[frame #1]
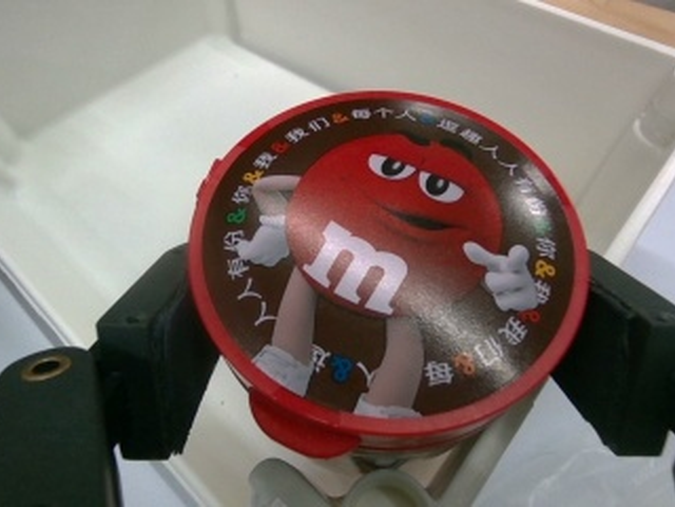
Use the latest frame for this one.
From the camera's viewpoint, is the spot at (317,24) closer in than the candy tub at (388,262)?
no
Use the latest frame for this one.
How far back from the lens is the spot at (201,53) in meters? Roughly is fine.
Maybe 0.31 meters.
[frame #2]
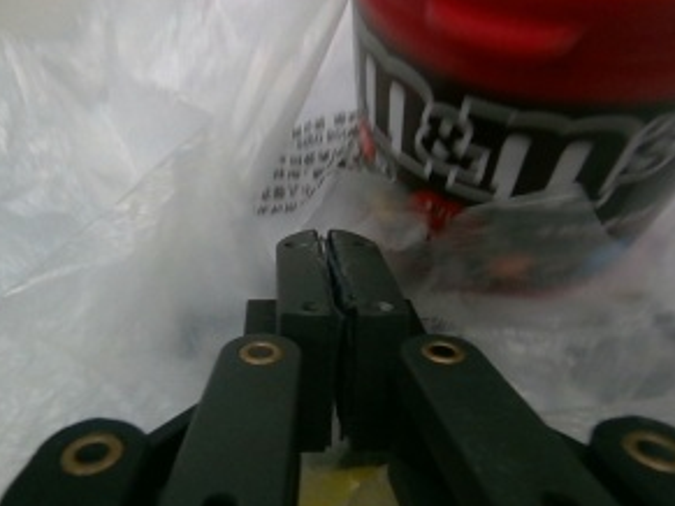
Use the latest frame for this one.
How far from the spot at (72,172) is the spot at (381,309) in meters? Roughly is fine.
approx 0.12 meters
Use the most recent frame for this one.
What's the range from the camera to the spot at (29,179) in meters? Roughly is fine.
It's roughly 0.15 meters from the lens.
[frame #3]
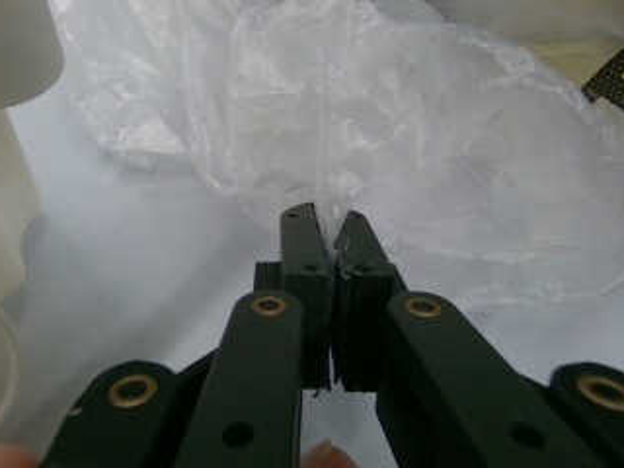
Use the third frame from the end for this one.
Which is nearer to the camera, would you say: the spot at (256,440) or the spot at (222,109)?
The spot at (256,440) is closer to the camera.
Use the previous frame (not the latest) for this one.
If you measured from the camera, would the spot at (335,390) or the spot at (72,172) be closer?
The spot at (335,390) is nearer.
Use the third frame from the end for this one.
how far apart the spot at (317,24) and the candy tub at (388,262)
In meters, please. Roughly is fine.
Roughly 0.23 meters in a straight line.
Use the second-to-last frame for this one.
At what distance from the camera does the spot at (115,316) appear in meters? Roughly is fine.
I'd say 0.11 meters.
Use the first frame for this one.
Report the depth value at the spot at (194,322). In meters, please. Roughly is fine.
Roughly 0.08 meters.
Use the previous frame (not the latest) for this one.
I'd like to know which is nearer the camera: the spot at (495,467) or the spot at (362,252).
The spot at (495,467) is closest.
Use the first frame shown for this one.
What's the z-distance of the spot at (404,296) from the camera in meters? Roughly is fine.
It's 0.07 meters away.
